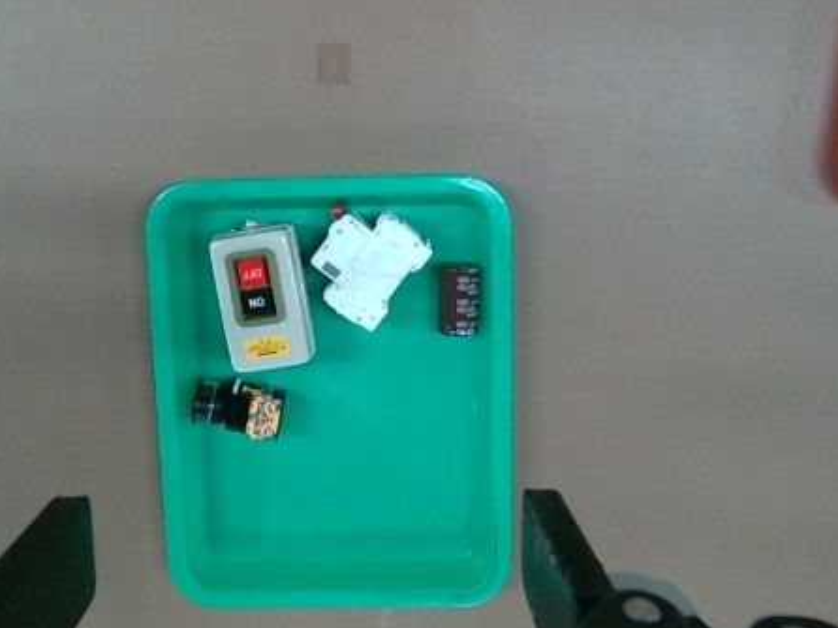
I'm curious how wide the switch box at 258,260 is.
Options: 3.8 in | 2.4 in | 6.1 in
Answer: 2.4 in
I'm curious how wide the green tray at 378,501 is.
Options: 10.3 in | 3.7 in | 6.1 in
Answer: 10.3 in
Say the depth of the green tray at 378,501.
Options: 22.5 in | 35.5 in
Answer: 22.5 in
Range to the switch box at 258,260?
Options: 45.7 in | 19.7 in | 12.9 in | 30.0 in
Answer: 19.7 in
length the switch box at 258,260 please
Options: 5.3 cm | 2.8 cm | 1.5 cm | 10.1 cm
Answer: 10.1 cm
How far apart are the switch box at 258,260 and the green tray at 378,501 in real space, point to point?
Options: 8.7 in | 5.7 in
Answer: 8.7 in
